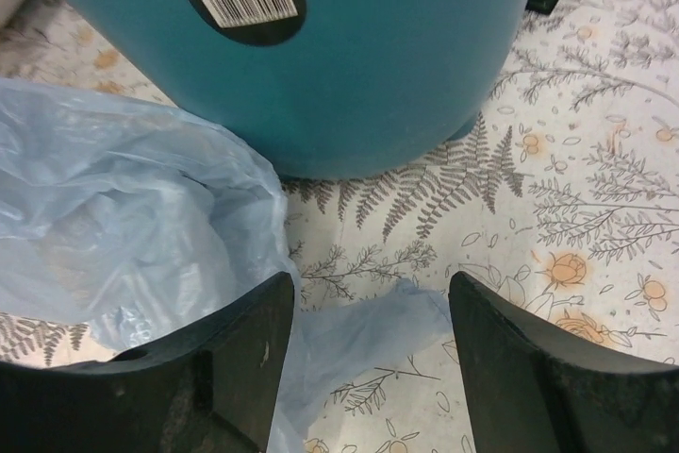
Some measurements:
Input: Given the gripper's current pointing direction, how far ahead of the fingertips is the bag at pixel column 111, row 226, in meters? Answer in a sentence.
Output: The along-axis distance from the fingertips to the bag at pixel column 111, row 226 works out to 0.034 m.
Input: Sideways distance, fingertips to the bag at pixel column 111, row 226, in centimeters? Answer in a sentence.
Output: Taken left-right from the claw, the bag at pixel column 111, row 226 is located 11.5 cm to the left.
